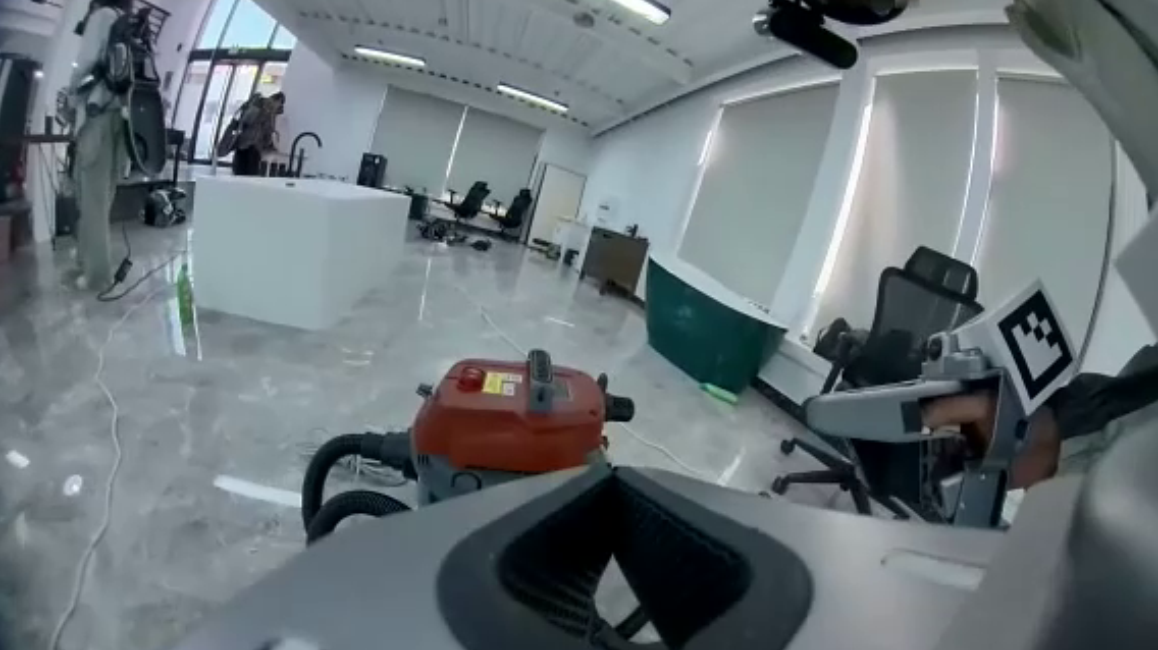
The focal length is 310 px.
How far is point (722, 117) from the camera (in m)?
2.985
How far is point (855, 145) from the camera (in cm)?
166.5
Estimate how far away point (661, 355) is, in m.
2.182
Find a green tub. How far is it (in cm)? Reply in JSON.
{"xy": [714, 339], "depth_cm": 180.7}
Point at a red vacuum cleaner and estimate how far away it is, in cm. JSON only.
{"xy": [508, 412], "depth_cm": 39.0}
